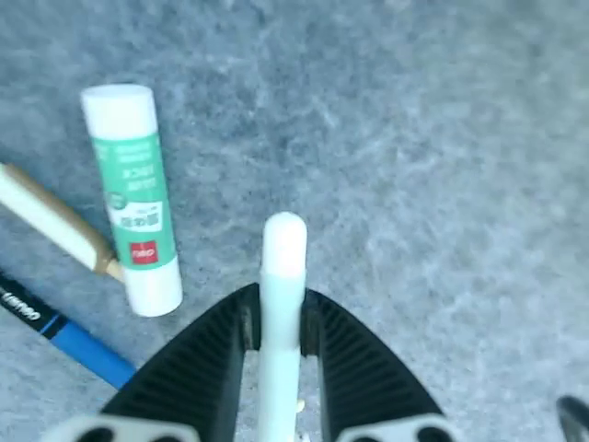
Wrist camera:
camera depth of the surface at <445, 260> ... 15.6 centimeters
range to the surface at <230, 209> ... 15.2 centimeters
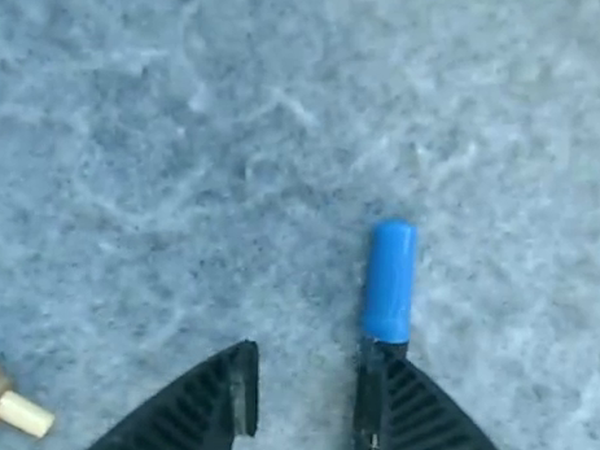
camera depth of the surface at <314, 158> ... 12.6 centimeters
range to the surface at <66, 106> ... 12.6 centimeters
